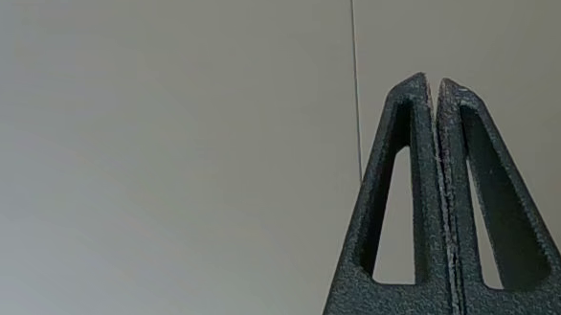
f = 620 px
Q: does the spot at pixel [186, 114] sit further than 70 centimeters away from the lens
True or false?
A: false
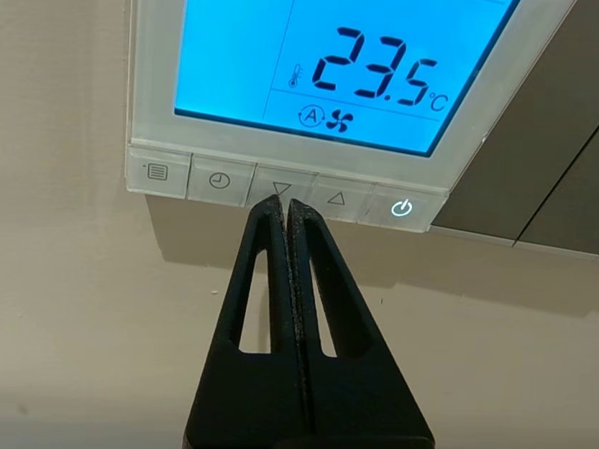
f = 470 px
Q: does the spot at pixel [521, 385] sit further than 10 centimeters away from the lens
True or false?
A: true
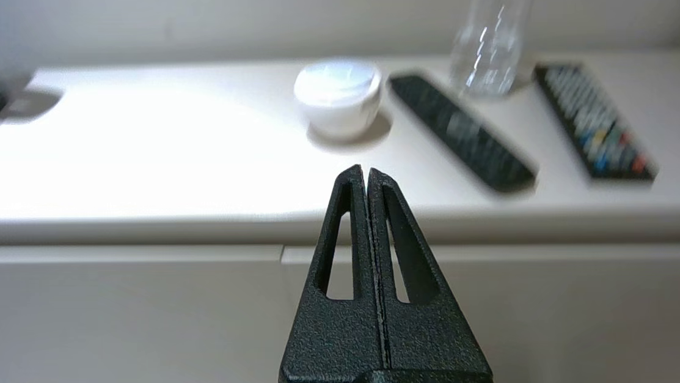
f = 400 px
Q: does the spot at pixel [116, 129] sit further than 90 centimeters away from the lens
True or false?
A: false
